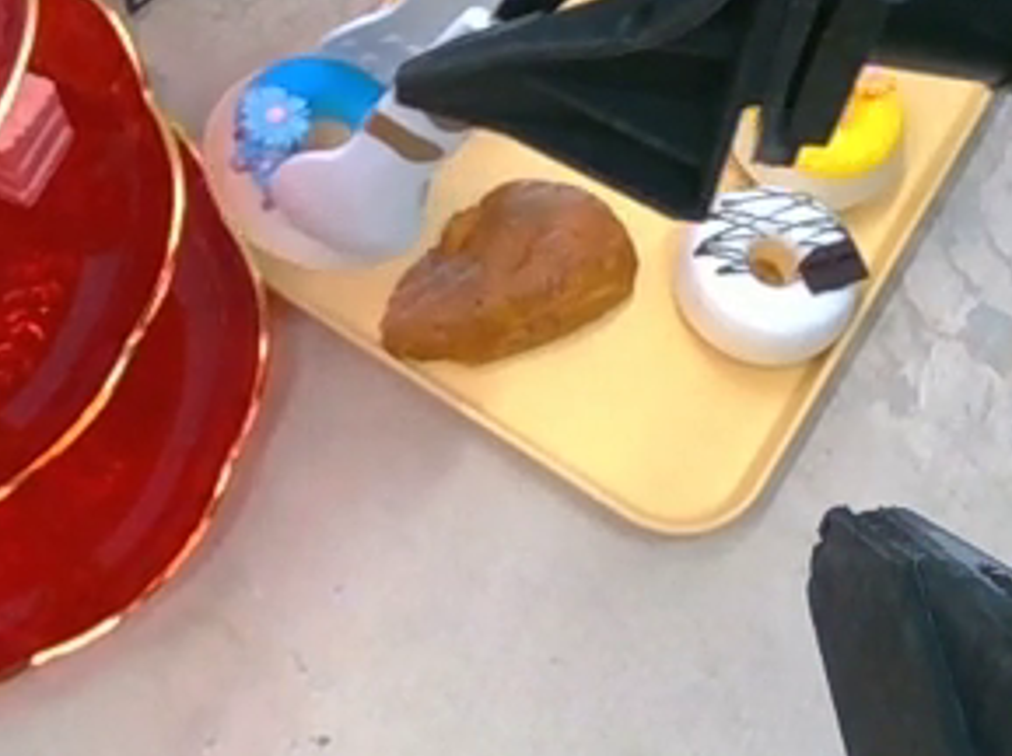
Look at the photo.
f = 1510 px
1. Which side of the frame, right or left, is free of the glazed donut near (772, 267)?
Left.
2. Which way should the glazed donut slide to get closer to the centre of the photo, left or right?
Left.
